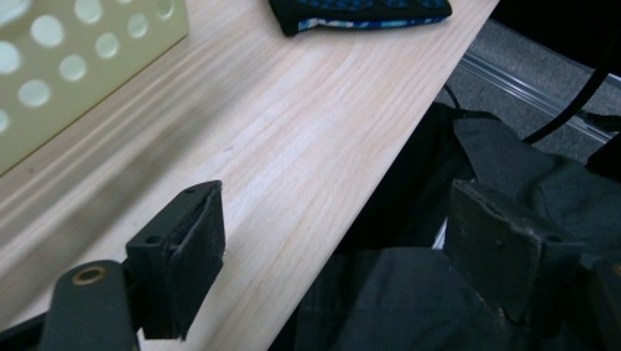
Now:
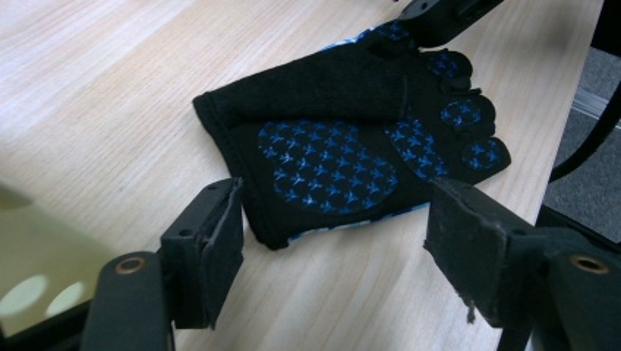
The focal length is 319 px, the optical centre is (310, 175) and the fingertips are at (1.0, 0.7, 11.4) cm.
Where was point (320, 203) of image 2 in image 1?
[321, 5]
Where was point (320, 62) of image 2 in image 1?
out of view
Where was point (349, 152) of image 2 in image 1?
out of view
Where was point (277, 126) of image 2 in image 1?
out of view
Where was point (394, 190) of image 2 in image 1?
[371, 7]
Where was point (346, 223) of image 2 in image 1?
[337, 19]
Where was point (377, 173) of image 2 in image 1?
out of view
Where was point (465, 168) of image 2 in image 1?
[418, 6]
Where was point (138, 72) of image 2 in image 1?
out of view
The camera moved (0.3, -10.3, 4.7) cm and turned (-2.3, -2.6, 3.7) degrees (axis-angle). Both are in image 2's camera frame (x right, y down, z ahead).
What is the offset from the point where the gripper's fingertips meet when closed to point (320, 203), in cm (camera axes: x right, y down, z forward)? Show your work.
Same point in image 1: (321, 5)
Lens distortion: small
Corrected for the turn = (321, 5) rotated by (2.3, 2.6, -3.7) degrees = (324, -13)
Parallax in y = -13 - 203 = -216 px
Pixels from centre = -13 - 175 = -188 px
Depth = (focal length * move down - pixels from centre * move ahead) / parallax = (319 * (-10.3) - (-188) * 4.7) / (-216) = (-3285.7 - (-883.6)) / (-216) = -2402.1 / (-216) = 11.1 cm
Right of the camera = (x - centre x) * depth / focal length = (320 - 310) * 11.1 / 319 = 0.3 cm
Down from the camera = (y - centre y) * depth / focal length = (203 - 175) * 11.1 / 319 = 1.0 cm
Offset = (right, down, depth) - fingertips = (0.3, 1.0, 11.1) - (1.0, 0.7, 11.4) = (-0.7, 0.3, -0.3) cm
Between the fingers? yes
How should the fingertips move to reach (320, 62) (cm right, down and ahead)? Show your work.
Same point in image 1: out of view, so can't triangulate
Depth by eye: about 13.4 cm
Right of the camera = (x - centre x) * depth / focal length = (320 - 310) * 13.4 / 319 = 0.4 cm
Down from the camera = (y - centre y) * depth / focal length = (62 - 175) * 13.4 / 319 = -4.7 cm
Offset = (right, down, depth) - fingertips = (0.4, -4.7, 13.4) - (1.0, 0.7, 11.4) = (-0.6, -5.4, 2.0) cm
Between the fingers? no
